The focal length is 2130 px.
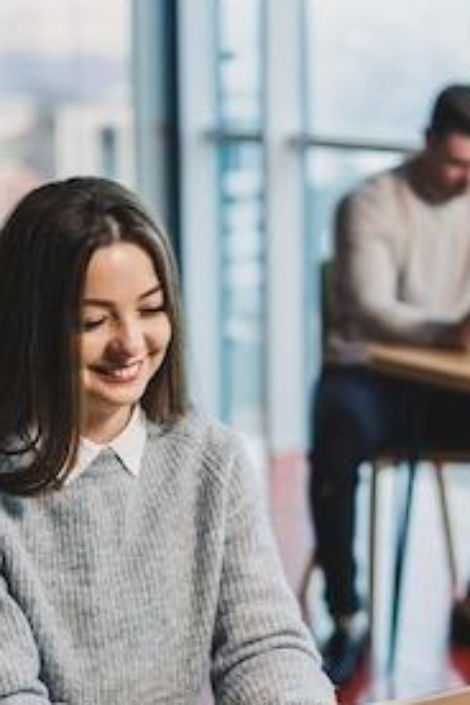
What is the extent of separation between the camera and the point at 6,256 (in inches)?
83.9

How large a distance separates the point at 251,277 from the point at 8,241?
528 cm

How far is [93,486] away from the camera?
2.17 m

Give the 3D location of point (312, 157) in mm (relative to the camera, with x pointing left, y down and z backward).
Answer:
(-260, -649, -7135)

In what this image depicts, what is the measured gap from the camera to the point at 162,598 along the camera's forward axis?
219cm

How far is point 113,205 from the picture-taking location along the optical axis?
7.03 ft

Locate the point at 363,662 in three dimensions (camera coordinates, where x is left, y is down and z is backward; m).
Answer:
(-0.30, 0.71, -4.87)

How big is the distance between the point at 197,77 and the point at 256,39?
294 mm

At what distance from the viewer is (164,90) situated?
7.46m

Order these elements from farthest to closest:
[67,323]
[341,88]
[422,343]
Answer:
[341,88]
[422,343]
[67,323]

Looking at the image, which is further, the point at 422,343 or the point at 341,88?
the point at 341,88

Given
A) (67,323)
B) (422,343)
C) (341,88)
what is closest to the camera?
(67,323)

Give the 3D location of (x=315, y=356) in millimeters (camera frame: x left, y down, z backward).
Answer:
(-273, 13, -7239)

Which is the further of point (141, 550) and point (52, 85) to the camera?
point (52, 85)

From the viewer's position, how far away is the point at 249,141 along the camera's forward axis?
732cm

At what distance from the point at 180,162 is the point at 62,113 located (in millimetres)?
443

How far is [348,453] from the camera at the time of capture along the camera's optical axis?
16.1ft

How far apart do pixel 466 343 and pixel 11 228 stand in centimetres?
255

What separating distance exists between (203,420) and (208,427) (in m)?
0.02

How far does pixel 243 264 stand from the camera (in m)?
7.43

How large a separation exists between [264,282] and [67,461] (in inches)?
204

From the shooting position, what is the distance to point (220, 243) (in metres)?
7.48
